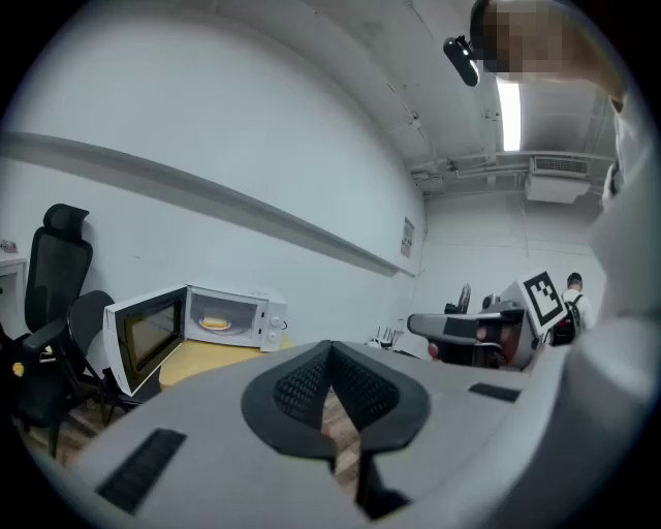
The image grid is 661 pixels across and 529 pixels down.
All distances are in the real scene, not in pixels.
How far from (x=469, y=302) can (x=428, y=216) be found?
1.810 meters

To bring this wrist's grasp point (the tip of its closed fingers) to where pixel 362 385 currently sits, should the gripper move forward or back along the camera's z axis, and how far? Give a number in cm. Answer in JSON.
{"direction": "back", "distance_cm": 3.8}

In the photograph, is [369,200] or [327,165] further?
[369,200]

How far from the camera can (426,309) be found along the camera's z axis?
246.7cm

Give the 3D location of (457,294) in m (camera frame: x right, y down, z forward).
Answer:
(2.099, 0.524, 2.151)

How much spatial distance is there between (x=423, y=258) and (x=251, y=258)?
2.892 meters

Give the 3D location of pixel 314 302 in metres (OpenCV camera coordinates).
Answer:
(-0.147, 0.350, 1.379)

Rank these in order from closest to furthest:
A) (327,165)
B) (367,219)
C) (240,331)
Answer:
(240,331) → (327,165) → (367,219)

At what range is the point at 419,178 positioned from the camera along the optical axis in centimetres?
229.8

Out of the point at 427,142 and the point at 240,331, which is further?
the point at 427,142

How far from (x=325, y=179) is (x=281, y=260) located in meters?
0.732

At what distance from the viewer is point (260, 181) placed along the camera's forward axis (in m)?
0.830

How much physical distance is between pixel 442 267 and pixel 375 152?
86.19 inches

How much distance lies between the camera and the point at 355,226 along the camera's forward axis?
4.680 ft

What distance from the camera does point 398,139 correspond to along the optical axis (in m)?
1.755

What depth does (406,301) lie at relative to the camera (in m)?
2.601

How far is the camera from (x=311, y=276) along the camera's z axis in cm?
133.6

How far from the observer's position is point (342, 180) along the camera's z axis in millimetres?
1267

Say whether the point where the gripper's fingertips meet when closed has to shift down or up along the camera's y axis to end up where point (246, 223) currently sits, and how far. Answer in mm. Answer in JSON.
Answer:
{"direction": "up", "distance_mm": 320}

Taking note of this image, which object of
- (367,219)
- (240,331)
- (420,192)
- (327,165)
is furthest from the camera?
(420,192)

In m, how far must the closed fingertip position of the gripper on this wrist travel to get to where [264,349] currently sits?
0.690

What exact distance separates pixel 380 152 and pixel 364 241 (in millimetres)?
1213

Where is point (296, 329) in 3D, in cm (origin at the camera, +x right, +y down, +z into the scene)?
(-29.3, 56.9, 127.5)

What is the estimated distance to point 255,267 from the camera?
3.334ft

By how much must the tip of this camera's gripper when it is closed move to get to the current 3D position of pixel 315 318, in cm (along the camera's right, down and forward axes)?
(-15.1, 46.4, 129.6)

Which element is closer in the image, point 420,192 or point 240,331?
point 240,331

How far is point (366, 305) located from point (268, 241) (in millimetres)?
1434
